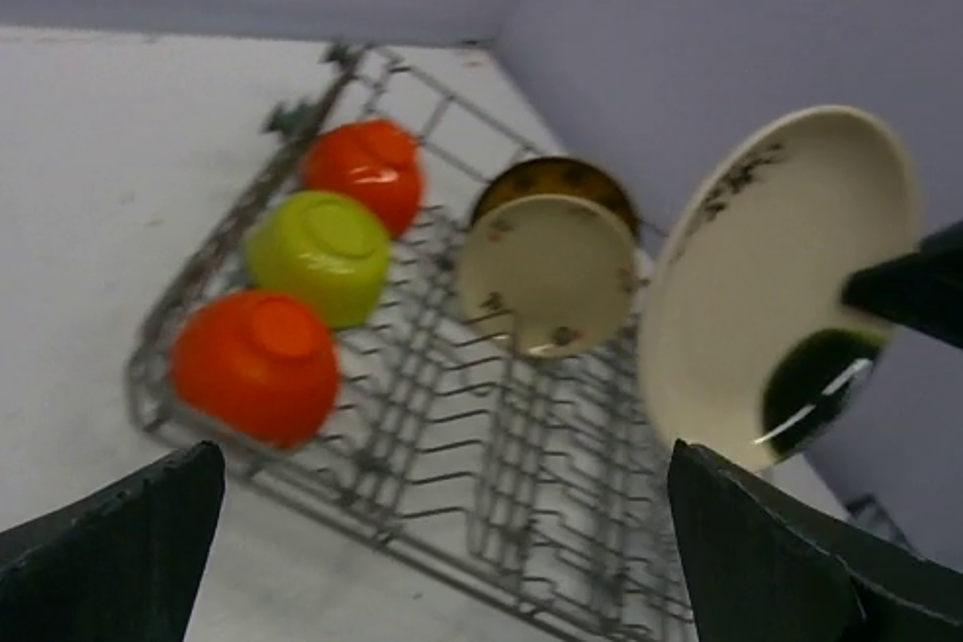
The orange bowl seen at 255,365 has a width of 4.0 inches.
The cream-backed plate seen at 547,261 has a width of 5.7 inches.
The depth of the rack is 22.9 inches.
